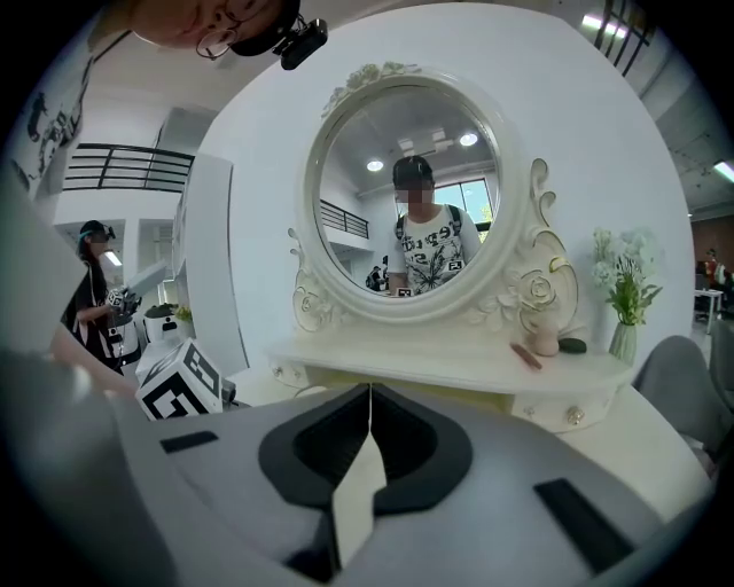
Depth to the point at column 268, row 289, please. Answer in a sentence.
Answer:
The point at column 268, row 289 has a depth from the camera of 63.9 centimetres.
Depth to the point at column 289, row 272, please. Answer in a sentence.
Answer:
The point at column 289, row 272 has a depth from the camera of 54.7 centimetres.
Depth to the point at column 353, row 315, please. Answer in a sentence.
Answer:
The point at column 353, row 315 has a depth from the camera of 40.4 centimetres.
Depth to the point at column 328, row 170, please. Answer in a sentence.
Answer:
The point at column 328, row 170 has a depth from the camera of 44.6 centimetres.
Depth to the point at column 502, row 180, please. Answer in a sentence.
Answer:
The point at column 502, row 180 has a depth from the camera of 22.4 centimetres.
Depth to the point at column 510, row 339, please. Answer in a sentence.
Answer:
The point at column 510, row 339 has a depth from the camera of 25.3 centimetres.
